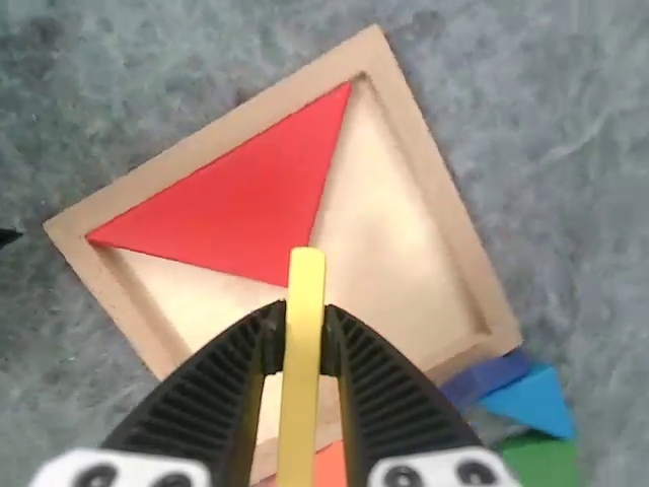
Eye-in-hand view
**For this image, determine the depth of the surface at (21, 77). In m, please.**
0.144 meters

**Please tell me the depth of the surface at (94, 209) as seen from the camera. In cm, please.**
15.2 centimeters

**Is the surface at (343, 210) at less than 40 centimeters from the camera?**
yes

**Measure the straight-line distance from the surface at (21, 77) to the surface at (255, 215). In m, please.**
0.084 meters

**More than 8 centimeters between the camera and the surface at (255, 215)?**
yes

